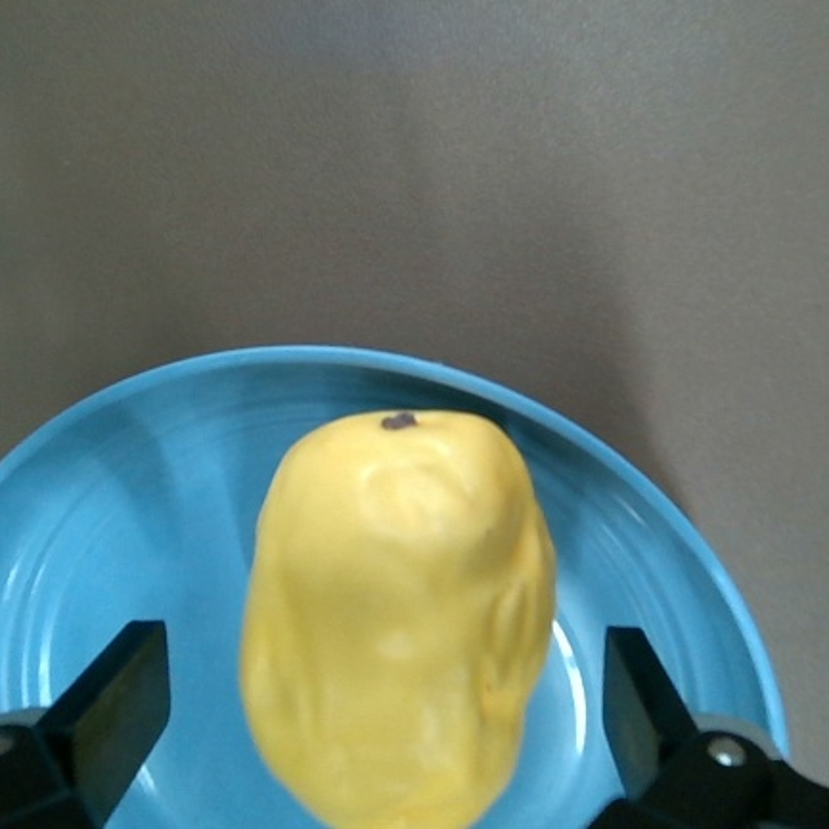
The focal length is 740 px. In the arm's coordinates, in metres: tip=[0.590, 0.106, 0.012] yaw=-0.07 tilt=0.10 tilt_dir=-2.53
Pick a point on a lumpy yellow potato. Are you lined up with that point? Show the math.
Lumpy yellow potato: at (397, 607)
Spot straight below the gripper: (392, 642)
Error right in the picture ≈ 0.006 m
Error up in the picture ≈ 0.028 m
Picture right, in the arm's axes = (cos(yaw), sin(yaw)) = (cos(-0.07), sin(-0.07)) = (0.998, -0.070)
Picture up, in the arm's axes = (-sin(yaw), cos(yaw)) = (0.070, 0.998)
Move = error right * picture right + error up * picture up = 0.006 * (0.998, -0.070) + 0.028 * (0.070, 0.998) = (0.008, 0.028) m
Target = tip + move = (0.590, 0.106) + (0.008, 0.028) = (0.598, 0.134) m
Distance to move = sqrt(0.008^2 + 0.028^2) = 0.029 m
Lined up (within 0.02 m)? 0.029 >= 0.02, so no
